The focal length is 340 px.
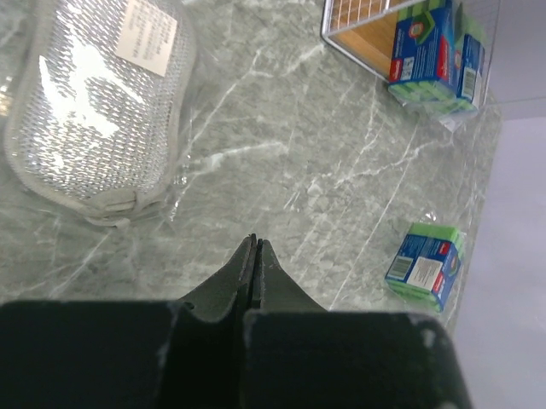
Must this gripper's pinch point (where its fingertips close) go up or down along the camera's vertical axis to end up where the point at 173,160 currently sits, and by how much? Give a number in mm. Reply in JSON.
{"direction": "up", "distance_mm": 49}

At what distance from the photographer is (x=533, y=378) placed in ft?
2.13

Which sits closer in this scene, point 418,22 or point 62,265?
point 62,265

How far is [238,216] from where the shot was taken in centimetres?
33.0

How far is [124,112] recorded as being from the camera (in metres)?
0.20

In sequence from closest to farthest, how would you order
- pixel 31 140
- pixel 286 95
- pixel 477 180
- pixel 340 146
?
pixel 31 140 < pixel 286 95 < pixel 340 146 < pixel 477 180

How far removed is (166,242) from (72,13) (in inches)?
6.80

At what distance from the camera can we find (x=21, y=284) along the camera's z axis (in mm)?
221

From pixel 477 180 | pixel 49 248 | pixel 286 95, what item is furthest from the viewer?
pixel 477 180

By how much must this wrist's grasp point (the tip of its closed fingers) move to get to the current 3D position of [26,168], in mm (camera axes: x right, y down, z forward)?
(-125, -38, 27)

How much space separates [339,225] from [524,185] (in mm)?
601

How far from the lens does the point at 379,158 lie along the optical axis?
0.48 m

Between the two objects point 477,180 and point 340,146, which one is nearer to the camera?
point 340,146

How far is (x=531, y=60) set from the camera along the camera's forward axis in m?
0.64

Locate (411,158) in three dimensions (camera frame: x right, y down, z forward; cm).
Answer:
(22.7, -7.8, 54.0)

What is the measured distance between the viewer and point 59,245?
0.764 ft

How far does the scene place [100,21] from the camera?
0.608ft

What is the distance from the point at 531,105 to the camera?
761 mm

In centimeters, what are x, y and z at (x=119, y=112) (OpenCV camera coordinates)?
(-9.0, -5.6, 19.6)

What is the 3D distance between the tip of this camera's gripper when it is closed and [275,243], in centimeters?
21.8

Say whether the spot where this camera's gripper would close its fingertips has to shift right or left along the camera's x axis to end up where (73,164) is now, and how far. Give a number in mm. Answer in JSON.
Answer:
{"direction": "left", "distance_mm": 105}

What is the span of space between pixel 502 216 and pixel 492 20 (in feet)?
1.48

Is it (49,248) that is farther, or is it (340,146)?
(340,146)

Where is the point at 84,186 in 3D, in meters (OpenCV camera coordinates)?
(-0.107, -0.012, 0.191)

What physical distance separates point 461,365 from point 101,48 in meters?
0.88

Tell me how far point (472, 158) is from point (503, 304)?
0.33m

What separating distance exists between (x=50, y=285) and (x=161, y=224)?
0.09 metres
